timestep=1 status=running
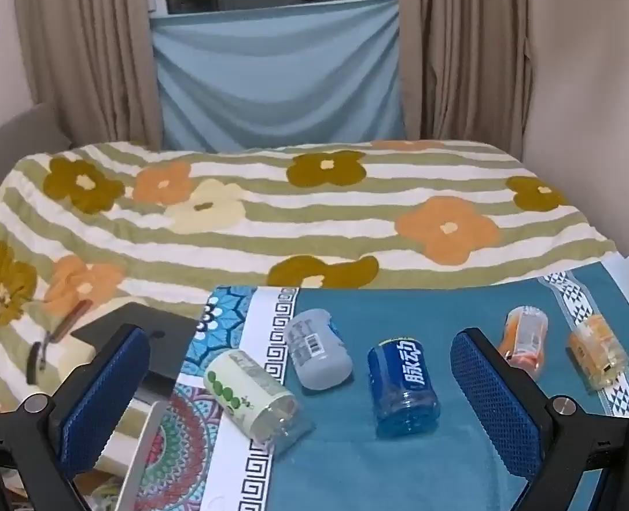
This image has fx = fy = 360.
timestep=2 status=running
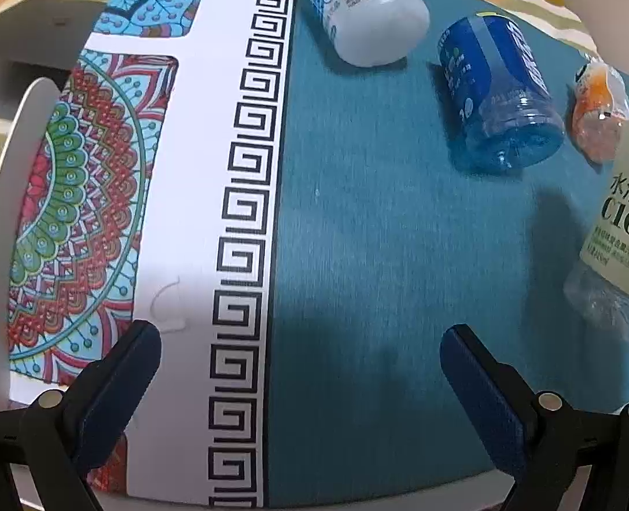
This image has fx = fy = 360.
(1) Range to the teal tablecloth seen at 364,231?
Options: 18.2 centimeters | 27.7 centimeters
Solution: 18.2 centimeters
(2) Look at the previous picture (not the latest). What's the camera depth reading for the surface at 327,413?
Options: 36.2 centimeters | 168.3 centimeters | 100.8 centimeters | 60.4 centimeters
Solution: 36.2 centimeters
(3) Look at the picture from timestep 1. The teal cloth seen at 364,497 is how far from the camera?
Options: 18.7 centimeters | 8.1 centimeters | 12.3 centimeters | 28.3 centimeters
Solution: 28.3 centimeters
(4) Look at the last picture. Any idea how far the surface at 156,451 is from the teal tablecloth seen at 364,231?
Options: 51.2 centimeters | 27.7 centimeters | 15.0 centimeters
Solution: 15.0 centimeters
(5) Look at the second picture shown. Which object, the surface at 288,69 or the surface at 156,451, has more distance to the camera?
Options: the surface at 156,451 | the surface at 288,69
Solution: the surface at 288,69
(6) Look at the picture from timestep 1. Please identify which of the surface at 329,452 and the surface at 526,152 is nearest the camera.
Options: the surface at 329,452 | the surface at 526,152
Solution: the surface at 329,452
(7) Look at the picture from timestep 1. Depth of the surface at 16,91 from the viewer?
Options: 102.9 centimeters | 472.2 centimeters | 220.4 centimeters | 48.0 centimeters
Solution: 102.9 centimeters
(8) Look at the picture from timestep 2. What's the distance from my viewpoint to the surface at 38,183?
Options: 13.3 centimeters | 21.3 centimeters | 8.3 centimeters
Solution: 13.3 centimeters
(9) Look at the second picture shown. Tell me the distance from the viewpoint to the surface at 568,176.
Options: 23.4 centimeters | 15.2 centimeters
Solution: 23.4 centimeters
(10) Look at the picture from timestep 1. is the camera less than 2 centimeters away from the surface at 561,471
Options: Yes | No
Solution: No
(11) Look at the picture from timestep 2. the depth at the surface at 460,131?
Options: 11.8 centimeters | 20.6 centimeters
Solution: 20.6 centimeters
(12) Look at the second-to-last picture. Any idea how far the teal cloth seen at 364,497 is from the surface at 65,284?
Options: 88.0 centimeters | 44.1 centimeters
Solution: 88.0 centimeters
